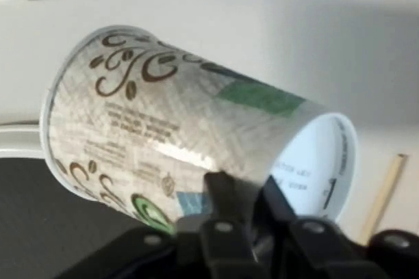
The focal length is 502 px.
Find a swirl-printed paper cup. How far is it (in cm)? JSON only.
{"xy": [174, 115], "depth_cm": 17.6}
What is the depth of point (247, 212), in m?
0.16
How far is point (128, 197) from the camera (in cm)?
19.5
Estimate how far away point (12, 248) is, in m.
0.44
